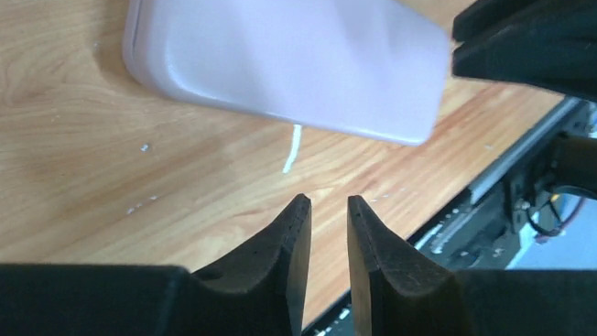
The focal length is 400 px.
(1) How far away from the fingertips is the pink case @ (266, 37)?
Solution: approx. 6.5 centimeters
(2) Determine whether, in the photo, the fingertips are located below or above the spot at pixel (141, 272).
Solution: above
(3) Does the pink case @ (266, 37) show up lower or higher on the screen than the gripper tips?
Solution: higher
